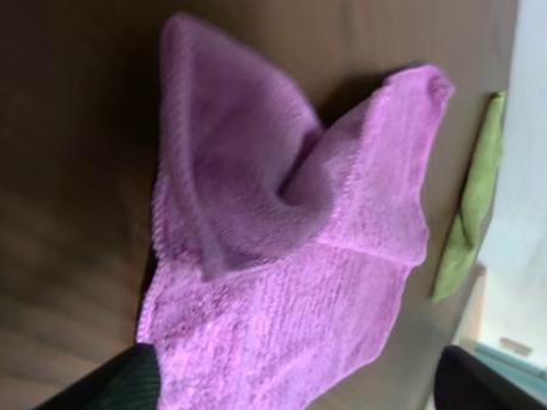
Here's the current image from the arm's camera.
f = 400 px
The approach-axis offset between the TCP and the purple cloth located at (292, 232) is 4.1 cm.
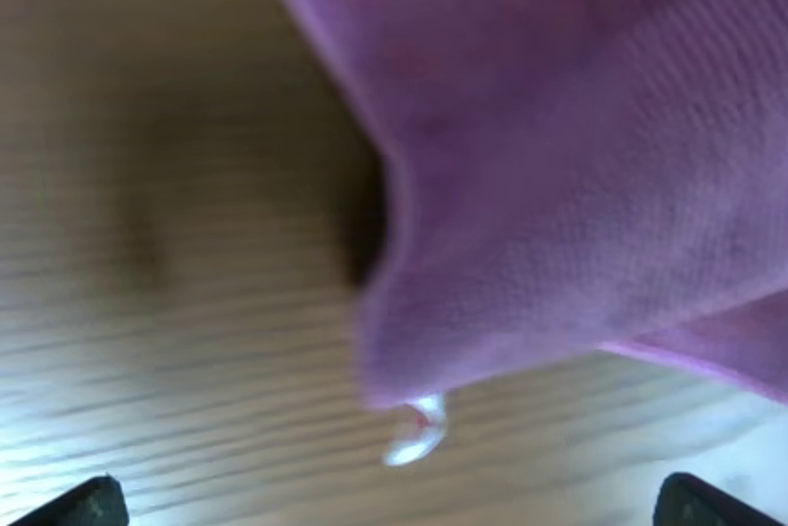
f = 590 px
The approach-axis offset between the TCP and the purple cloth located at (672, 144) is 3.0 cm.
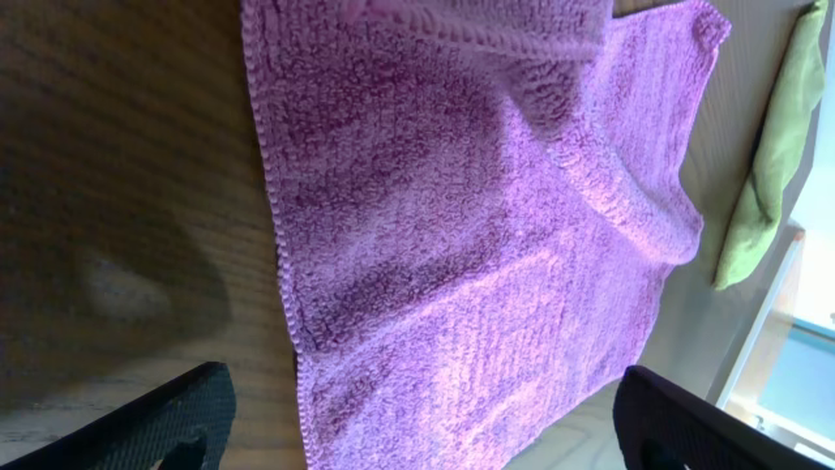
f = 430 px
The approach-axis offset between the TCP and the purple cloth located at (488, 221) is 7.7 cm.
